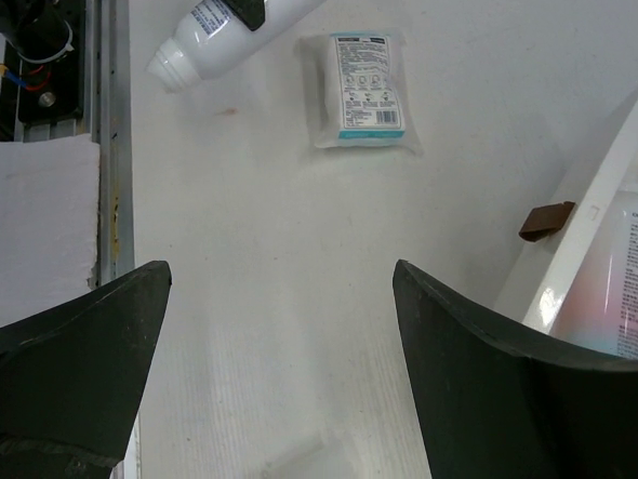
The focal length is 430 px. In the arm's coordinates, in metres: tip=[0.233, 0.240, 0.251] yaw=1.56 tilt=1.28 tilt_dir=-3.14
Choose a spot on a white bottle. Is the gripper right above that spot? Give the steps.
White bottle: at (210, 41)
Spot straight below the gripper: (303, 347)
Offset right in the picture ~ -0.048 m
Offset up in the picture ~ 0.151 m
Picture right, in the arm's axes = (cos(yaw), sin(yaw)) = (cos(1.56), sin(1.56)) = (0.011, 1.000)
Picture up, in the arm's axes = (-sin(yaw), cos(yaw)) = (-1.000, 0.011)
Move = offset right * picture right + offset up * picture up = -0.048 * (0.011, 1.000) + 0.151 * (-1.000, 0.011) = (-0.152, -0.046) m
New position = tip + move = (0.233, 0.240) + (-0.152, -0.046) = (0.081, 0.194) m
Distance to move = sqrt((-0.152)**2 + (-0.046)**2) = 0.159 m
Lined up (within 0.02 m)? 0.159 >= 0.02, so no
